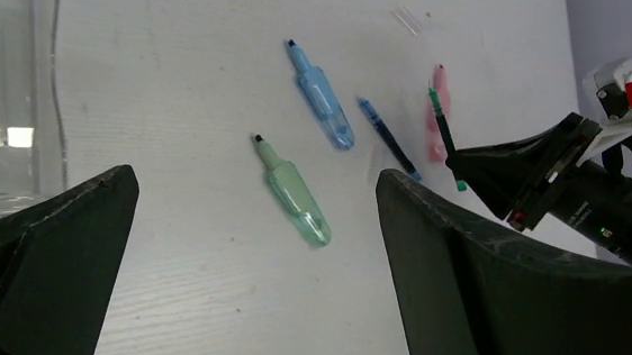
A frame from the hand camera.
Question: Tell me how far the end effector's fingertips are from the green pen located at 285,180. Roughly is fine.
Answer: From the end effector fingertips to the green pen located at 285,180 it is 22 cm.

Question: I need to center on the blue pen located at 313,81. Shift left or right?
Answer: Measured against the claw, the blue pen located at 313,81 lies right.

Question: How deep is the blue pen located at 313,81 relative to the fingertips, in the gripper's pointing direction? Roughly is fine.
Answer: Along the tool axis, the blue pen located at 313,81 sits beyond the tool tip by 20 cm.

